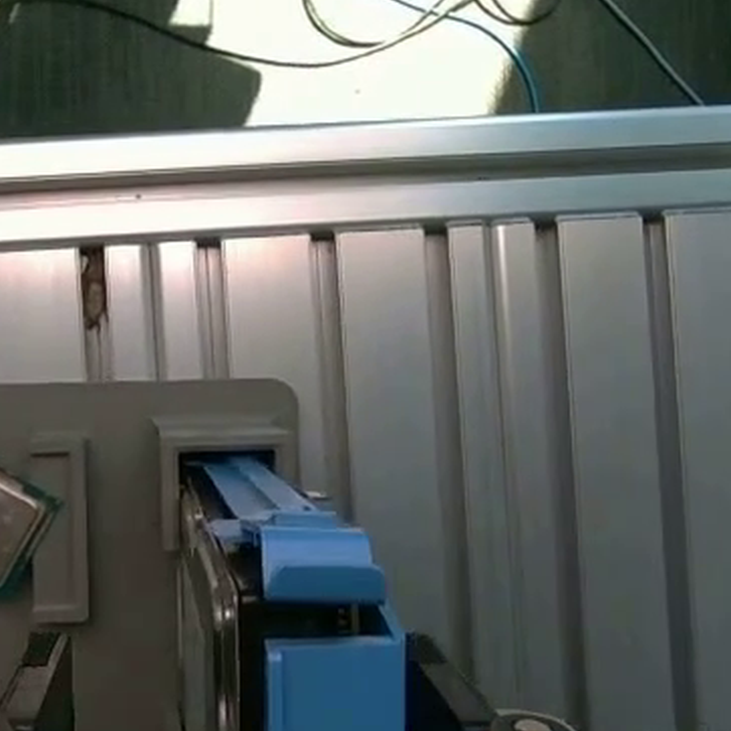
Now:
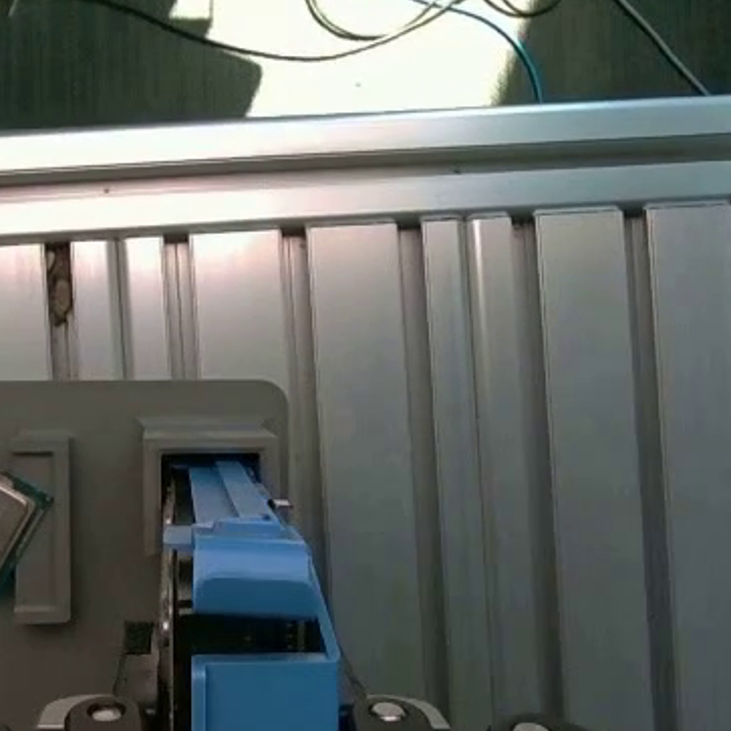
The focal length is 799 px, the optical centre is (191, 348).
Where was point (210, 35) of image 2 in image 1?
[210, 41]
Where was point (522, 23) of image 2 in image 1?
[519, 31]
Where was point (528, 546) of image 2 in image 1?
[552, 544]
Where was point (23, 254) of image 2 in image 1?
[57, 258]
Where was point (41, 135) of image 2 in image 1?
[74, 141]
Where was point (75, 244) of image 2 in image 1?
[109, 249]
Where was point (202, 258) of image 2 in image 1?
[233, 263]
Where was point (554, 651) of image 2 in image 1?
[578, 647]
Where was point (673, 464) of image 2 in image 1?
[692, 463]
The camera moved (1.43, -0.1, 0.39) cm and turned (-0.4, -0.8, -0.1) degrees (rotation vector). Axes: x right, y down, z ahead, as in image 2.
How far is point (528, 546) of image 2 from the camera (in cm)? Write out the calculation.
Same point in image 1: (552, 544)
Lens distortion: small
With the camera's turn undone = (552, 544) rotated by (0.4, 0.8, 0.1) degrees = (565, 540)
Disparity in x = 565 - 528 = 37 px
Pixels from centre = 565 - 191 = 374 px
Depth = (focal length × move right - pixels from centre × move ahead) / disparity = (799 × 1.43 - 374 × 0.39) / 37 = (1142.57 - 145.86) / 37 = 996.71 / 37 = 26.9 cm
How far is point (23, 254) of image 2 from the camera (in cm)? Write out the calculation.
Same point in image 1: (57, 258)
Lens distortion: small
With the camera's turn undone = (57, 258) rotated by (0.4, 0.8, 0.1) degrees = (69, 252)
Disparity in x = 69 - 23 = 46 px
Pixels from centre = 69 - 191 = -122 px
Depth = (focal length × move right - pixels from centre × move ahead) / disparity = (799 × 1.43 - (-122) × 0.39) / 46 = (1142.57 - (-47.58)) / 46 = 1190.15 / 46 = 25.9 cm
